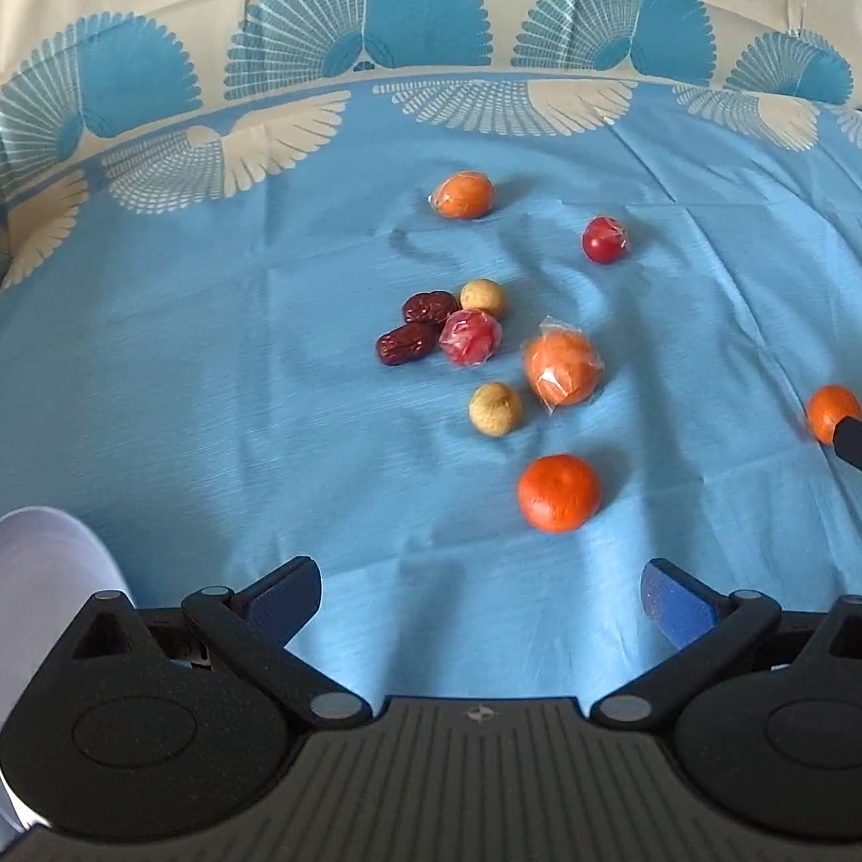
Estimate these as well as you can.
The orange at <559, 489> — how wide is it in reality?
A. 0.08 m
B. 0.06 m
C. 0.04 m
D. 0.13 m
C
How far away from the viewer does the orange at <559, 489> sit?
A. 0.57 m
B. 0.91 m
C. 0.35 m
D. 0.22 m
D
